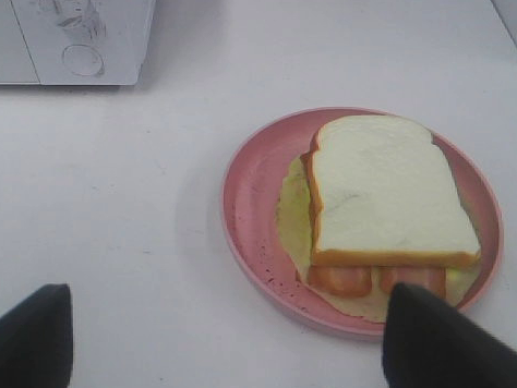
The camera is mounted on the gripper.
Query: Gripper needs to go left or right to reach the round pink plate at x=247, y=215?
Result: That's right.
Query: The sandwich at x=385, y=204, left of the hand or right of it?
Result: Right!
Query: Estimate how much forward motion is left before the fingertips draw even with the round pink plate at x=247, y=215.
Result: 292 mm or so.
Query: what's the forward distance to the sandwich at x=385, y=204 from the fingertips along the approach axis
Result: Roughly 246 mm ahead of the tips.
